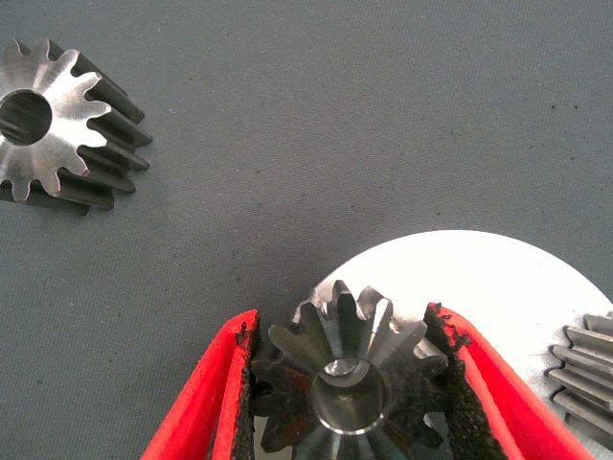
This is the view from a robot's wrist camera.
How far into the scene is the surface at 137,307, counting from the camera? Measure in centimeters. 13.2 centimeters
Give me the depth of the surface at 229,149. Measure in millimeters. 134 millimeters
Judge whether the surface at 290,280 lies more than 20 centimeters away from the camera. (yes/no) no
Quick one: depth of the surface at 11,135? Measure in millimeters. 109 millimeters
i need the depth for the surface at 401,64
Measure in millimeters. 136 millimeters
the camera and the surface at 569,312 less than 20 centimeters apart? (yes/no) yes
